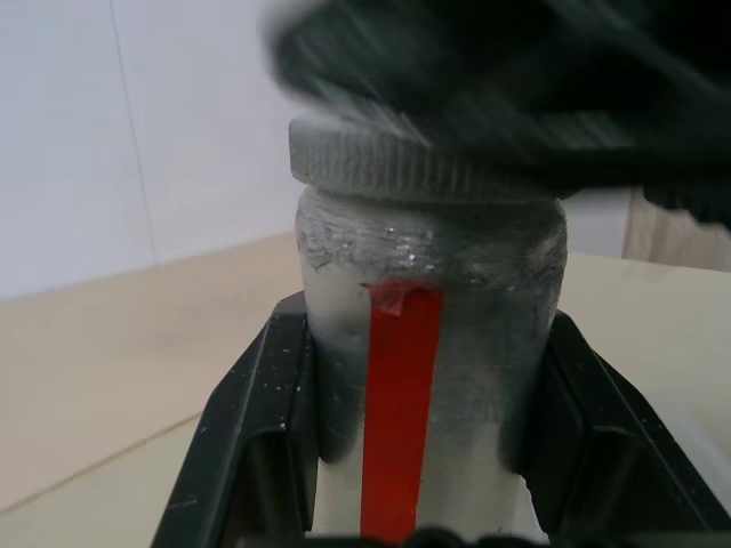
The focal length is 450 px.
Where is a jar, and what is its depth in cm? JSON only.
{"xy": [432, 257], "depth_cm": 5.7}
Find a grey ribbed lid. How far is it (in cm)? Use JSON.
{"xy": [340, 156], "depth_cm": 5.7}
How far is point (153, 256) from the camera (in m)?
0.597
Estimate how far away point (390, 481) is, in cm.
7.0
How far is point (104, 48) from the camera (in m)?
0.511
